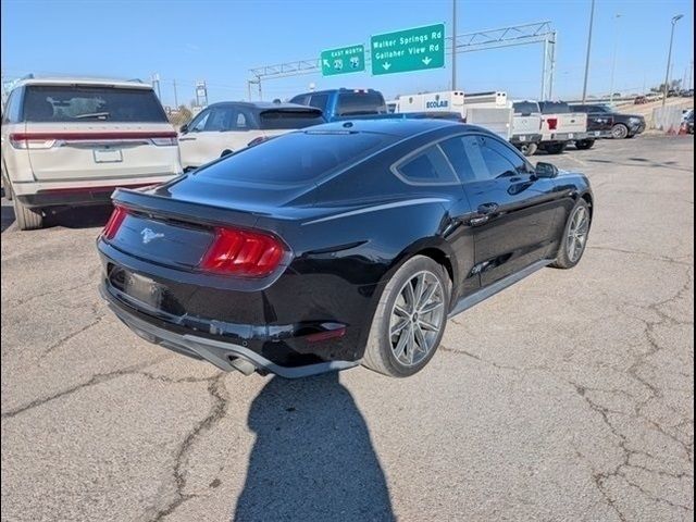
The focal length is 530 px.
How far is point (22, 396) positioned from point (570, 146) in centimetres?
2618

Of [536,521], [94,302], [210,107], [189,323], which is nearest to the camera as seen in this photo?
[536,521]

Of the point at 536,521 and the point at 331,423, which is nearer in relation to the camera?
the point at 536,521

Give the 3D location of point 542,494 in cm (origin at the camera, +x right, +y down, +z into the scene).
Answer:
(84, 101, 228)

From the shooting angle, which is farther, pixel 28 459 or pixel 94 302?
pixel 94 302

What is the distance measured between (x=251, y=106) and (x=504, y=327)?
22.1 ft

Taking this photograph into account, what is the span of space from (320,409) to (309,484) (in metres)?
0.60

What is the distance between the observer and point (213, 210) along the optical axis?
2652mm

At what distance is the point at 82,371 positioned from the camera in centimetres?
326

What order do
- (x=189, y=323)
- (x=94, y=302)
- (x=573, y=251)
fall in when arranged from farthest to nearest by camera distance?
(x=573, y=251), (x=94, y=302), (x=189, y=323)

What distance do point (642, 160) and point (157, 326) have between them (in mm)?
16730

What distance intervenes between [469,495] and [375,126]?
106 inches

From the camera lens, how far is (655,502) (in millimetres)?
2236

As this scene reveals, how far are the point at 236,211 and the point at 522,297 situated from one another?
2921 mm

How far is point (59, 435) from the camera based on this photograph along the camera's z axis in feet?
8.62

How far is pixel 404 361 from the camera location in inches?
125

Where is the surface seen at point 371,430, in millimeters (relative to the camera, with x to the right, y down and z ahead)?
(121, 876, 2727)

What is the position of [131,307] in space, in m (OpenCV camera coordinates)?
(-1.21, 0.26, 2.93)

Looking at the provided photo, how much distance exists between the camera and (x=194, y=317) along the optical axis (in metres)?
2.63

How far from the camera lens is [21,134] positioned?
605 cm

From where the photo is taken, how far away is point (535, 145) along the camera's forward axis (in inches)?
762

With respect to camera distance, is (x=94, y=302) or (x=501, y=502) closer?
(x=501, y=502)

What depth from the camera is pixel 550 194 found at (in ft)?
15.3
